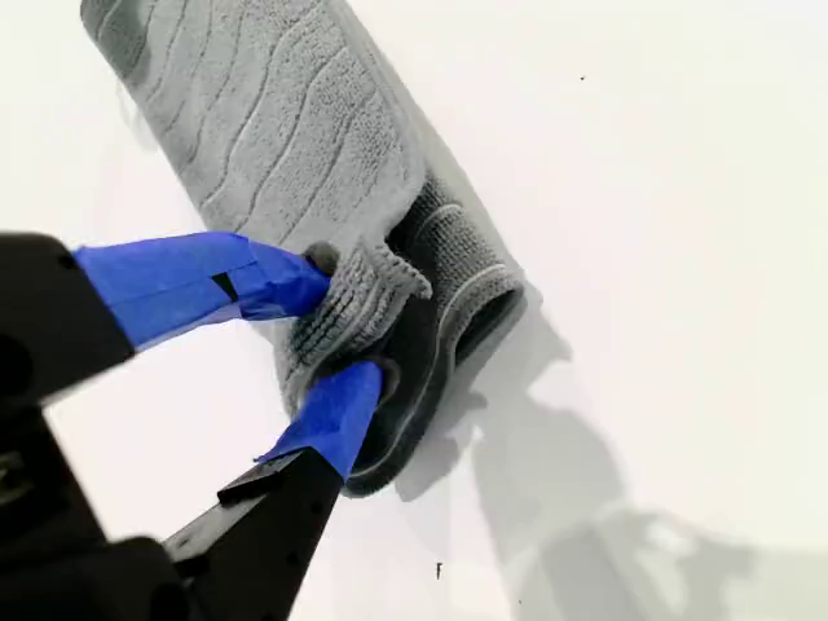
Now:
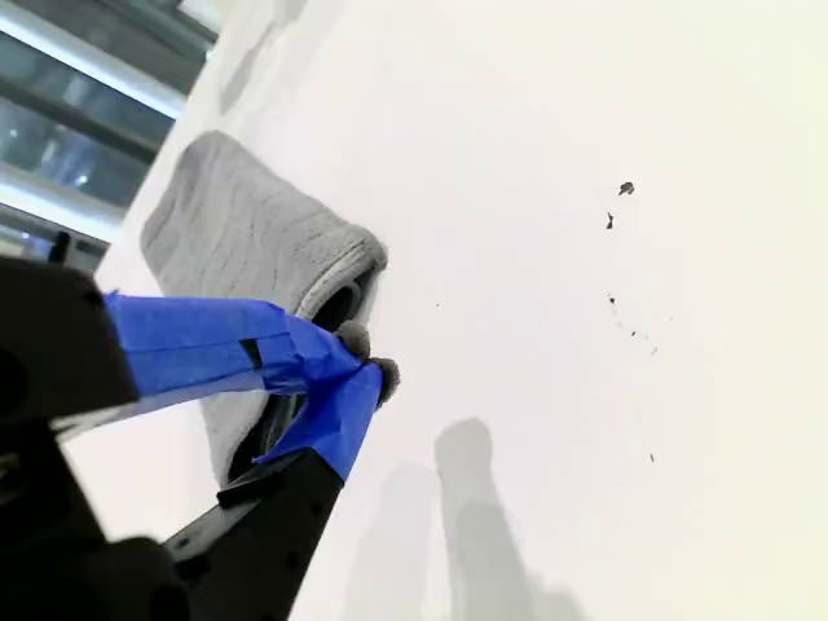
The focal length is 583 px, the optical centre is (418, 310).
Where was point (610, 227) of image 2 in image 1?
out of view
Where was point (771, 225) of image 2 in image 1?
out of view
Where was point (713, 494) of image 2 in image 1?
out of view
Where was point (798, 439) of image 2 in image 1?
out of view
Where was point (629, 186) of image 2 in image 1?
out of view
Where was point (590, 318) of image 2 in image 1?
out of view
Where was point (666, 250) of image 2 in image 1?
out of view
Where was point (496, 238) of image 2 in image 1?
out of view
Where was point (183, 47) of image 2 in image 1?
out of view
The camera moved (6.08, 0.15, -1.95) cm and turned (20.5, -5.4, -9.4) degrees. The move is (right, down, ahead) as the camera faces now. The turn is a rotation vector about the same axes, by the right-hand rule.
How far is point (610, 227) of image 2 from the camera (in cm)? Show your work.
Same point in image 1: out of view, so can't triangulate
Depth by eye ≈ 13.6 cm
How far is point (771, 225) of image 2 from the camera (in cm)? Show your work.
Same point in image 1: out of view, so can't triangulate
Depth by eye ≈ 10.8 cm
